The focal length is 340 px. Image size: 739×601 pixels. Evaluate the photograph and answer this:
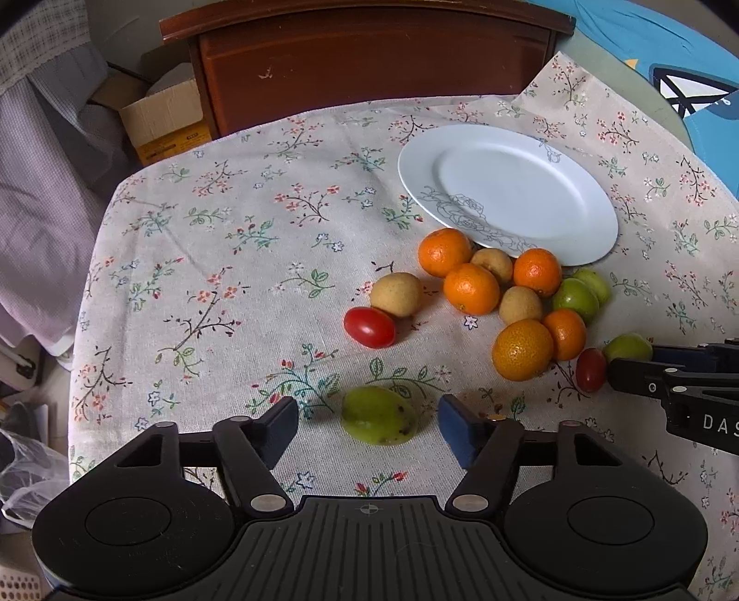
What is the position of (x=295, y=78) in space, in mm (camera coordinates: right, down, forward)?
(-81, -260, 300)

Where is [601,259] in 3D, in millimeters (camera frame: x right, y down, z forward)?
(186, -48, 230)

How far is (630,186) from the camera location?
301 mm

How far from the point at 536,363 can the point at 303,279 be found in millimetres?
151

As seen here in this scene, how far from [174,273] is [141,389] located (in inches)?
3.63

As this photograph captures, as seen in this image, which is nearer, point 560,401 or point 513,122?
point 560,401

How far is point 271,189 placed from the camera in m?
0.279

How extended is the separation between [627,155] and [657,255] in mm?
152

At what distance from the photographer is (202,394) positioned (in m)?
0.176

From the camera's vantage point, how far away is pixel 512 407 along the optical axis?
0.172 m

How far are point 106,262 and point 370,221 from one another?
0.750 ft

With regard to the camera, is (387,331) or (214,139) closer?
(387,331)

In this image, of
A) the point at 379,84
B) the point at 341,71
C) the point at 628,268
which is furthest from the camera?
the point at 379,84

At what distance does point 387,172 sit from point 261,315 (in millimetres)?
174

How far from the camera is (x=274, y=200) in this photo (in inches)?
10.64

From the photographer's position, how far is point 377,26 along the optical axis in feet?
0.881

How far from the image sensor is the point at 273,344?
0.196 m

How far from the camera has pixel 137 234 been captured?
9.86 inches

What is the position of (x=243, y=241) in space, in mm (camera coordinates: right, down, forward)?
(-96, -59, 244)

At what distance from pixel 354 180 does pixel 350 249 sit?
80 millimetres

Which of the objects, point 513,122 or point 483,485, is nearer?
point 483,485

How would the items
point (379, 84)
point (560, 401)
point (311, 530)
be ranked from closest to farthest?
point (311, 530), point (560, 401), point (379, 84)

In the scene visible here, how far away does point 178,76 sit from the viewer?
1.424 feet
